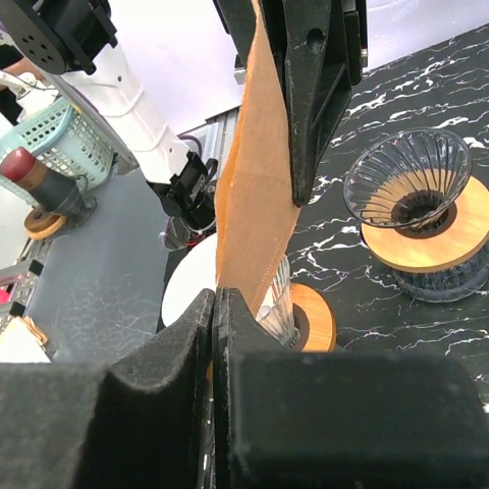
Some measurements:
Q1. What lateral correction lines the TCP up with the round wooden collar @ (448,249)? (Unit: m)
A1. It comes to 0.200m to the right.

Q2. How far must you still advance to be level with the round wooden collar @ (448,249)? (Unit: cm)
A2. 14.3cm ahead.

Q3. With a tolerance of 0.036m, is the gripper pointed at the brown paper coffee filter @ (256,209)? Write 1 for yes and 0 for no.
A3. 1

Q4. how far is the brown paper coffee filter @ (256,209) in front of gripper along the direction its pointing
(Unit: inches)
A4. 1.4in more.

